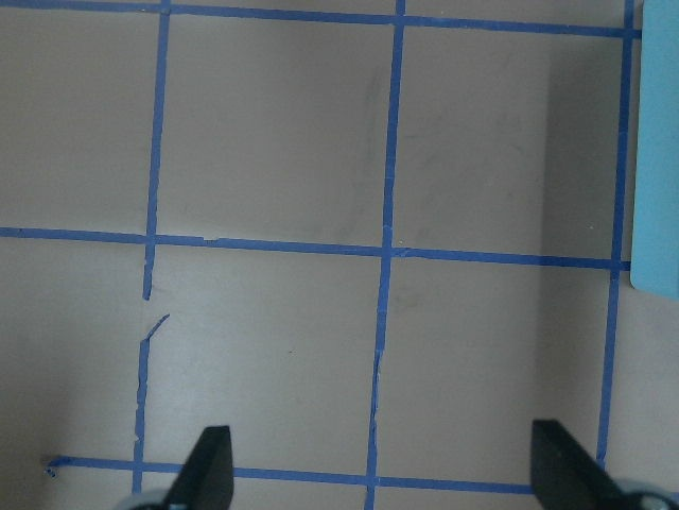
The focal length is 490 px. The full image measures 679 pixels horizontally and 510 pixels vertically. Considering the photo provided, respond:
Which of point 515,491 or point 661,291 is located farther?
point 515,491

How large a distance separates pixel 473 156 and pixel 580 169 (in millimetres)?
112

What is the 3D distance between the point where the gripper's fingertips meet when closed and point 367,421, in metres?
0.375

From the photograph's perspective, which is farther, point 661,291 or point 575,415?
point 575,415

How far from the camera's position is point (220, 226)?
1.685 feet

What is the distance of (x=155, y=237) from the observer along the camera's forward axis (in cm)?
51.4

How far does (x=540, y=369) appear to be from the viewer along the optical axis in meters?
0.514

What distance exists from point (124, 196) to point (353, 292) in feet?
0.855

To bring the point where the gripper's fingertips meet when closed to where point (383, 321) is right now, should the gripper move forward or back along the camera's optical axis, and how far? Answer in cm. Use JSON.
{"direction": "forward", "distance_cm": 35.4}

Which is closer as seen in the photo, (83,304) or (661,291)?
(661,291)

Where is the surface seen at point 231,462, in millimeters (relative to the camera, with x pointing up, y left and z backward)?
(-63, 34, -145)

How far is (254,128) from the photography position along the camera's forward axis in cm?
51.1

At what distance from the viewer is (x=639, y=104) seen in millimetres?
508

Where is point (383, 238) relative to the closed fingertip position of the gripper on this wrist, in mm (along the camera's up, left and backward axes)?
(74, -28, -353)

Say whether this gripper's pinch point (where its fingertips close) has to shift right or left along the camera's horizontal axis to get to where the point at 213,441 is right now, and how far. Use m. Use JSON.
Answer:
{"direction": "left", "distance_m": 0.046}

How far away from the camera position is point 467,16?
0.508m

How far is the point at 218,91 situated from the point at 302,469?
40.5cm

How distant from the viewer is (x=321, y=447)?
517mm

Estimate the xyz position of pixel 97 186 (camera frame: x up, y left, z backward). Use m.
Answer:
(0.068, 0.261, -0.514)

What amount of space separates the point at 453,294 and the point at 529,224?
4.25 inches

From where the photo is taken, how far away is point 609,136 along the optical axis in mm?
509

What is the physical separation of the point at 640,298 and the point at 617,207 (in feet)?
0.320

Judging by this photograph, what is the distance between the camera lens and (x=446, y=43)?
50.8 centimetres

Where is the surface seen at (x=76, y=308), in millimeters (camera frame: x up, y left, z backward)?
(-60, 284, -516)

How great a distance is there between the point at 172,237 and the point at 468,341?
0.329 meters
